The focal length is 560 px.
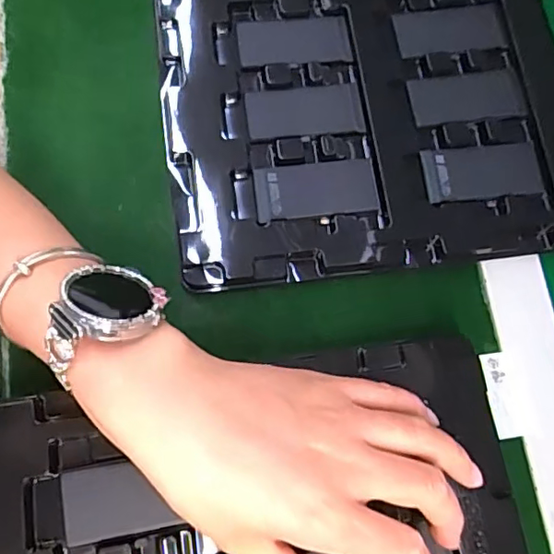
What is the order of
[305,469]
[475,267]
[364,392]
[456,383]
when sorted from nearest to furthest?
1. [305,469]
2. [364,392]
3. [456,383]
4. [475,267]

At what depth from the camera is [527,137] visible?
376mm

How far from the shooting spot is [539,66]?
0.39m

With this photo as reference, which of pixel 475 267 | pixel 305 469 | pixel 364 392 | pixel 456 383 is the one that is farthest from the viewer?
pixel 475 267

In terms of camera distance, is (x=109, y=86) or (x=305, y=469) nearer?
(x=305, y=469)

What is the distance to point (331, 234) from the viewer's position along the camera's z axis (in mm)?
347

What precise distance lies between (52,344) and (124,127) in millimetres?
184

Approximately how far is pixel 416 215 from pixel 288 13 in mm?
169

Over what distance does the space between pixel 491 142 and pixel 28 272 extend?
0.30 meters

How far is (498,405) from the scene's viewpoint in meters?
0.34

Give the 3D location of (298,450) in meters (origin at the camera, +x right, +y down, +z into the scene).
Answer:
(0.009, 0.073, 0.237)

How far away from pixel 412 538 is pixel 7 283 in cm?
21.6

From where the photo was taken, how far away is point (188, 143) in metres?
0.35

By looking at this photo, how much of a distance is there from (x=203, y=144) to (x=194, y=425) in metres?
0.19

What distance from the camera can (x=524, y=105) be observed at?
1.245ft

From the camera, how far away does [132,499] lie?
28.0 centimetres

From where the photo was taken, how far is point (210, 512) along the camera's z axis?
23.4 centimetres

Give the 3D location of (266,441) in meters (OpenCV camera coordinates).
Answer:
(-0.004, 0.069, 0.235)

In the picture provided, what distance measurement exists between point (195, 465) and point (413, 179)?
8.90 inches

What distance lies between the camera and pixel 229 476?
231mm

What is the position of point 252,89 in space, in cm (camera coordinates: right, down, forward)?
(-1.7, -12.5, 37.2)

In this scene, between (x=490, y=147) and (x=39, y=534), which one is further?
(x=490, y=147)

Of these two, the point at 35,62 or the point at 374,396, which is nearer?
the point at 374,396
